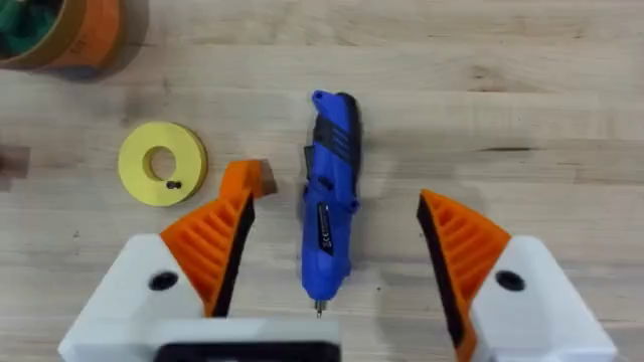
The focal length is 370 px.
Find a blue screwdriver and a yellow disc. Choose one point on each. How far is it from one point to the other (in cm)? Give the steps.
Blue screwdriver: pixel (332, 205), depth ≈ 34.7 cm
Yellow disc: pixel (157, 135), depth ≈ 37.9 cm
Gap across the image ≈ 19.3 cm
Depth gap = 37.9 − 34.7 = 3.2 cm
Straight-line distance = √(gap across the image² + depth gap²) = √(19.3² + 3.2²) = 19.6 cm
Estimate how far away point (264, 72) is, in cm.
38.7
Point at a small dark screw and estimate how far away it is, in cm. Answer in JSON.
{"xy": [173, 184], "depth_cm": 36.9}
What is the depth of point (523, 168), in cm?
37.6
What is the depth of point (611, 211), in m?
0.373
